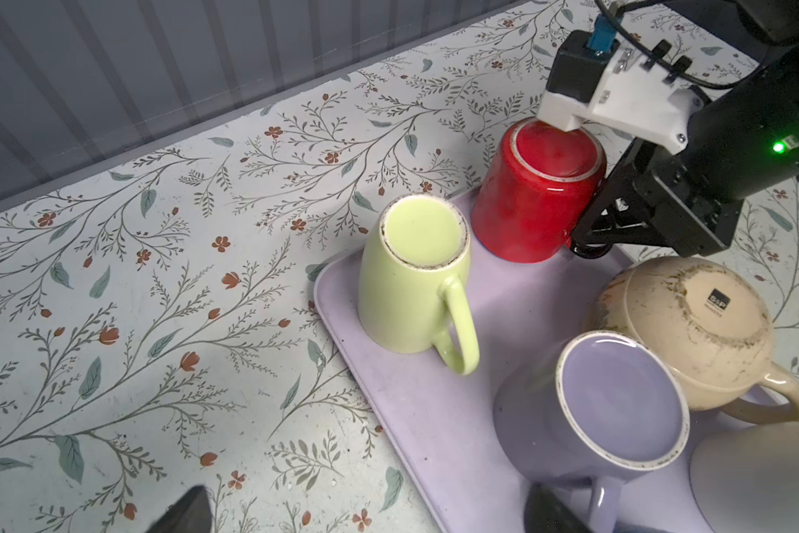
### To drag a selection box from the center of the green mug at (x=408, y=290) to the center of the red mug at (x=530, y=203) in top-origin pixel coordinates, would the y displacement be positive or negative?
negative

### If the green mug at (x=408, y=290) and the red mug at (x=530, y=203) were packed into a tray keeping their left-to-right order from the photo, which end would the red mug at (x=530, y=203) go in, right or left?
right

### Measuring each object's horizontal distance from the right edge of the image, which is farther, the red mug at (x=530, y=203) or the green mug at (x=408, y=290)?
the green mug

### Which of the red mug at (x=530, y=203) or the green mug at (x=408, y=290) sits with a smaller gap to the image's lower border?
the green mug

